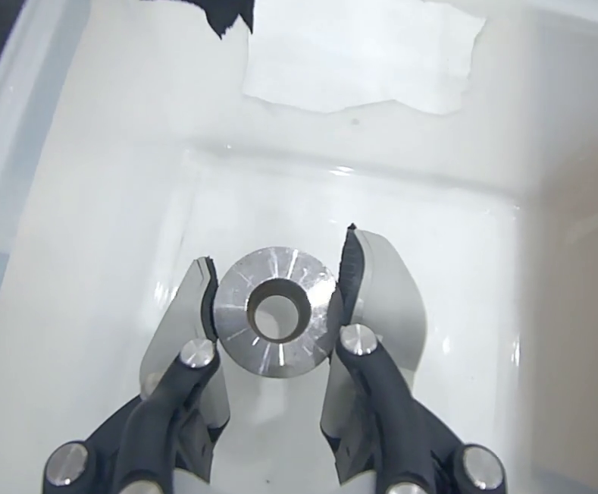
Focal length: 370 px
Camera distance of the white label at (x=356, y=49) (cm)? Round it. 12 cm from the camera.
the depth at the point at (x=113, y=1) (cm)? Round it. Its depth is about 10 cm.
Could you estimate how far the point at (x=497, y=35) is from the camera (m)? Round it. 0.10 m.
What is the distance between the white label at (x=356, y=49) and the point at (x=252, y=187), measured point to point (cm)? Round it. It's about 8 cm.
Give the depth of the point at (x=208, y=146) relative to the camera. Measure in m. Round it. Close to 0.18 m.
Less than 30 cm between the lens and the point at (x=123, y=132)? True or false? true
